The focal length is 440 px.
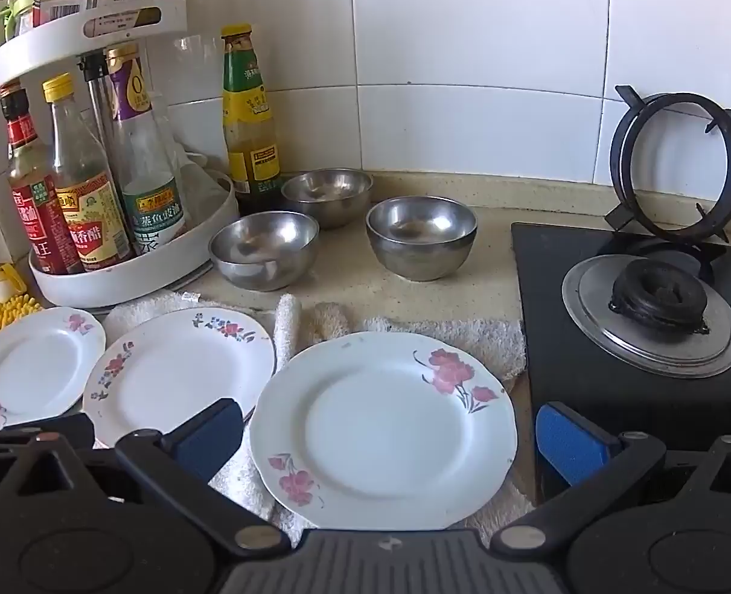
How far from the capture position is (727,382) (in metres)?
0.291

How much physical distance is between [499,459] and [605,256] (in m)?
0.317

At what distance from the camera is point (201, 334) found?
0.393 m

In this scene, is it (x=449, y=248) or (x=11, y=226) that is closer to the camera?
(x=449, y=248)

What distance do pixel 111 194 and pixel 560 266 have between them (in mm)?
484

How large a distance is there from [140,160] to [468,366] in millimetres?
366

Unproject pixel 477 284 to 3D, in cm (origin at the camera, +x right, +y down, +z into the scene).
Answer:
(11.3, -1.3, 44.9)

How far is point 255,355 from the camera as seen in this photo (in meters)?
0.361

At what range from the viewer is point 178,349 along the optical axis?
0.381 m

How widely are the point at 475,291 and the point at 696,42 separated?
0.463 meters

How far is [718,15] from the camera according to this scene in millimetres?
365

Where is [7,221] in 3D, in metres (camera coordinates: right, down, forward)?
(-0.504, -0.104, 0.475)

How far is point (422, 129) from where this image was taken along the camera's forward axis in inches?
22.45

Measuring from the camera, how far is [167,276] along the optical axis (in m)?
0.457

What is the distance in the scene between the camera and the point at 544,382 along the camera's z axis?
1.058 feet

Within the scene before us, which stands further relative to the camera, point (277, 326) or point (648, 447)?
point (277, 326)

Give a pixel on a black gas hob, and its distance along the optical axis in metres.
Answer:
(658,382), 0.307 metres

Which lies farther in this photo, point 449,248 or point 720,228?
point 720,228
